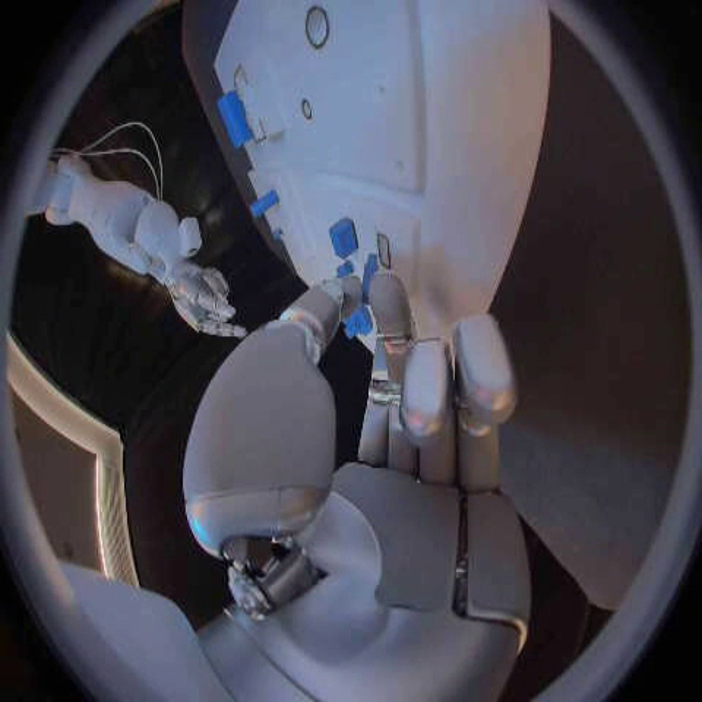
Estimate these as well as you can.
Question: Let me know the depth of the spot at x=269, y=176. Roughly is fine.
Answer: The spot at x=269, y=176 is at a depth of 21 cm.

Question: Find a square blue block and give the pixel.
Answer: x=345, y=236

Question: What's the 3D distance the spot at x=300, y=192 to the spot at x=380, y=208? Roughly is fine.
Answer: The Euclidean distance from the spot at x=300, y=192 to the spot at x=380, y=208 measures 12 cm.

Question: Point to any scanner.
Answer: I don't see any scanner in this image.

